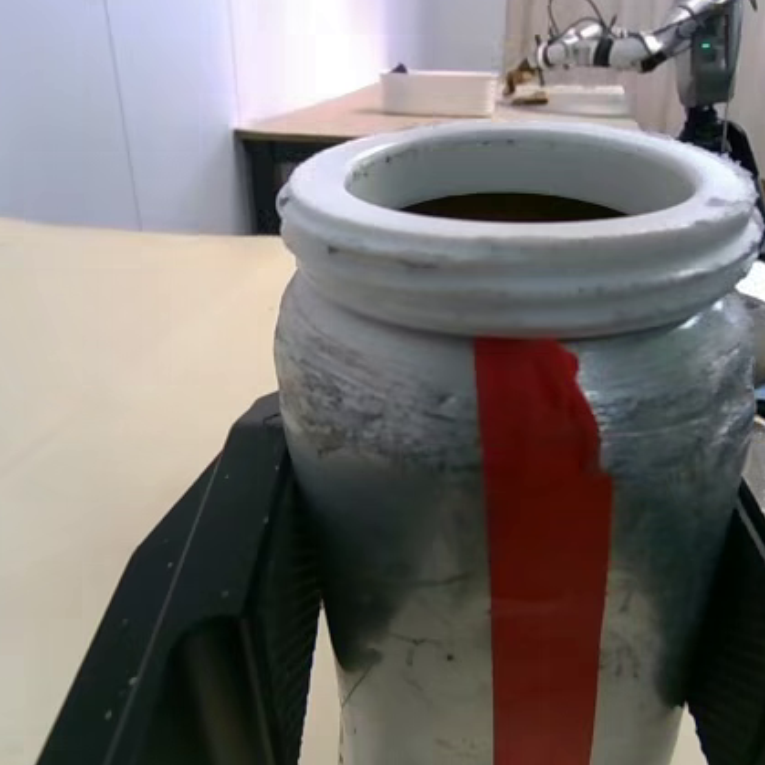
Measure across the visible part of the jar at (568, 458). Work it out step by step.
Physical size ~ 4.0 cm
Edges: (293, 458), (742, 458)
Size in pixels = 742 - 293 = 449 px
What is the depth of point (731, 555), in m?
0.067
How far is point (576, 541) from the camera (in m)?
0.060
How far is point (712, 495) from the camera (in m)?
0.062
